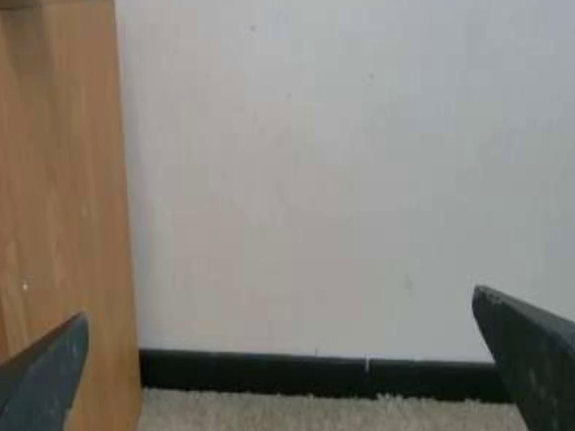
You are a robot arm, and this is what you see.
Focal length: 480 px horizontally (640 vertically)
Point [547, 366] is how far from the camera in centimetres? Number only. 10.2
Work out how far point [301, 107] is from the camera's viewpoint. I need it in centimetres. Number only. 66.2
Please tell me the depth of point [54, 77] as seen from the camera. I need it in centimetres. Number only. 39.4
